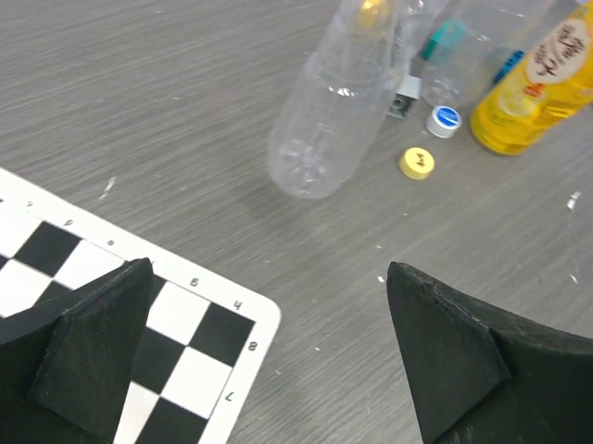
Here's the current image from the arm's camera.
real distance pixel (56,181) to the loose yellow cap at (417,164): 32.0 cm
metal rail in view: no
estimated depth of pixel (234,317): 29.8 cm
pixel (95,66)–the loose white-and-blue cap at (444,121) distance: 34.9 cm
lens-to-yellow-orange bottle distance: 33.9 cm
